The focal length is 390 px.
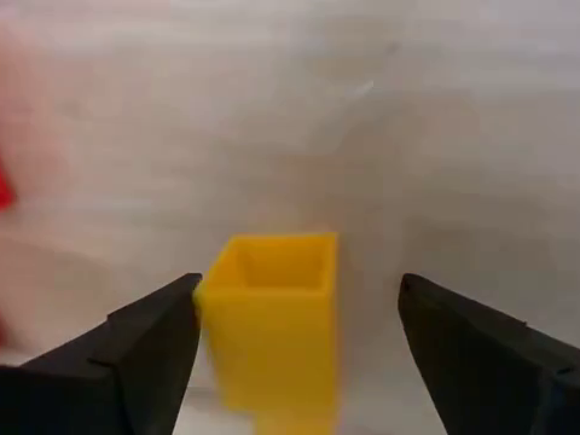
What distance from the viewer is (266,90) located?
101 mm

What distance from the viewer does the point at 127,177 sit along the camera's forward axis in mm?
117

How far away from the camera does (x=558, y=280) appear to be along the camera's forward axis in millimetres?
108

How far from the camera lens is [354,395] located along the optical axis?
5.31 inches

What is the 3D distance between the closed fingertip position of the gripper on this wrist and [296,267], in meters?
0.006

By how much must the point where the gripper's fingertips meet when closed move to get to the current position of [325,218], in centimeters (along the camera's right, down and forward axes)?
(0.5, -1.9, 0.2)

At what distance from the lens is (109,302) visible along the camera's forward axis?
5.41 inches

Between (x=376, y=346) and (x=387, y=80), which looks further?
(x=376, y=346)

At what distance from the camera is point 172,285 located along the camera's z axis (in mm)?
93

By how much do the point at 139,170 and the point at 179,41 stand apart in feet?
0.128

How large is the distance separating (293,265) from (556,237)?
0.226ft

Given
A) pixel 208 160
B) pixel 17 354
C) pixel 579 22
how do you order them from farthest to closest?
pixel 17 354
pixel 208 160
pixel 579 22

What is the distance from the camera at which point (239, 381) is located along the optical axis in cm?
10.0

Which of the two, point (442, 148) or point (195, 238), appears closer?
point (442, 148)

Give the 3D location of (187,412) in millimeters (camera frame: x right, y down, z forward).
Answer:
(-40, 77, 152)

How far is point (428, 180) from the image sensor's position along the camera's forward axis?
103mm

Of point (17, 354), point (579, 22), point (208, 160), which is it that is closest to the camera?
point (579, 22)

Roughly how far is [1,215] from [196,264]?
0.072m

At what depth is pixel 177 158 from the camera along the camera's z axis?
11.2 cm

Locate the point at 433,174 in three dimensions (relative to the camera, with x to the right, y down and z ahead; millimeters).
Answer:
(37, -11, 103)

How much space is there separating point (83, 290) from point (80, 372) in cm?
9.7

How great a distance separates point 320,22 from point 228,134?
36mm

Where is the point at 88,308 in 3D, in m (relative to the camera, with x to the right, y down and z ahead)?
(-0.074, 0.034, 0.140)

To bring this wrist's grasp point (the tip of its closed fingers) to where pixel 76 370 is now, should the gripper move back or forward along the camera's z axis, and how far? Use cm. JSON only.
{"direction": "back", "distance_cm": 5.5}

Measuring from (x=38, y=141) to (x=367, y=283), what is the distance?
0.361 ft

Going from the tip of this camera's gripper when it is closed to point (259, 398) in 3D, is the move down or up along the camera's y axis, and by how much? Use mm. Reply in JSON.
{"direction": "down", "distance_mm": 29}

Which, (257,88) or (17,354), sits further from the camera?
(17,354)
